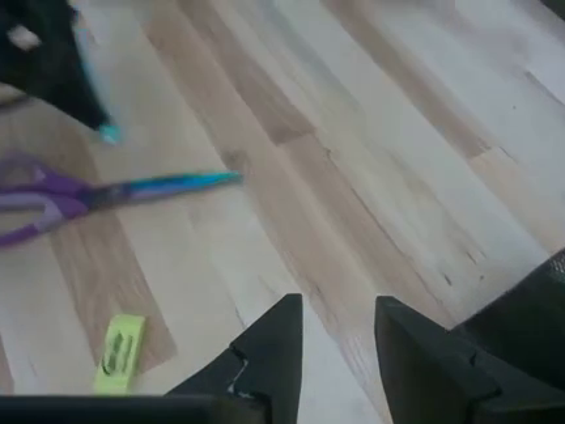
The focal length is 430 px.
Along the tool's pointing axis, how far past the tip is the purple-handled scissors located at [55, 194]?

About 0.191 meters along the axis.

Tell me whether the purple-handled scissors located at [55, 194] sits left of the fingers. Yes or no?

Yes

